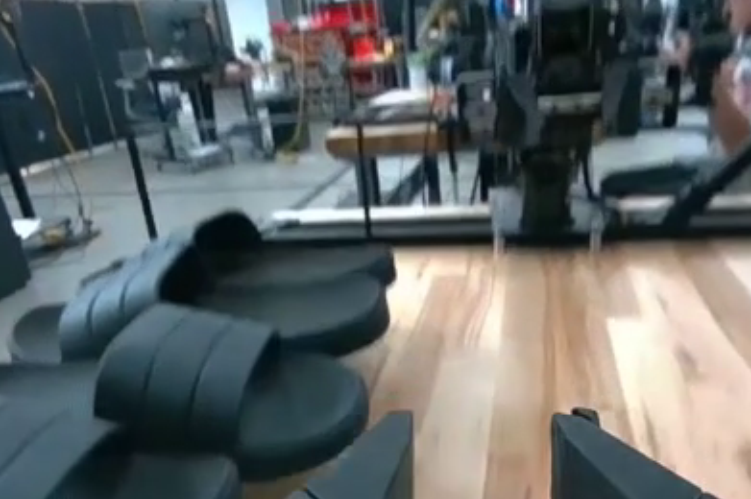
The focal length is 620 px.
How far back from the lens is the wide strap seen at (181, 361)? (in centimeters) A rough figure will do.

30 centimeters

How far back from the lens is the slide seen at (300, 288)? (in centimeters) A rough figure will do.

45 centimeters

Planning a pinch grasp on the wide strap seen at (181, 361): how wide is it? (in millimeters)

68 millimeters

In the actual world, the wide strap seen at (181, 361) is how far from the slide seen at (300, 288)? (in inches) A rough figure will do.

6 inches

